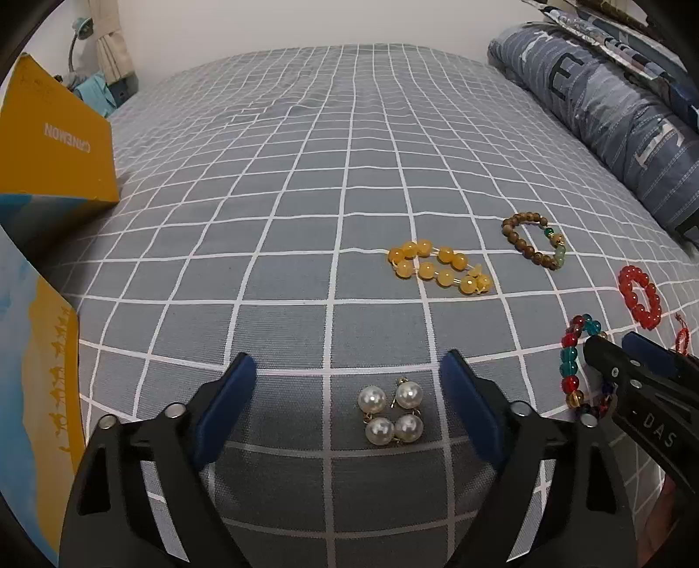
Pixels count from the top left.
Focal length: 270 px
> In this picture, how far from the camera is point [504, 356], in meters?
The camera is 0.117 meters from point [504, 356].
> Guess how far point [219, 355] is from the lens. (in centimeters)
I'd estimate 11.7 centimeters.
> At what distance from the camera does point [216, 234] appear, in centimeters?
It's 17.2 centimeters away.
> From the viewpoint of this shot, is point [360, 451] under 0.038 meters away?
No.
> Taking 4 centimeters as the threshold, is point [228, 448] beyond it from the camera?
Yes.
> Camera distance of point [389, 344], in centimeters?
Looks like 12.3 centimeters.
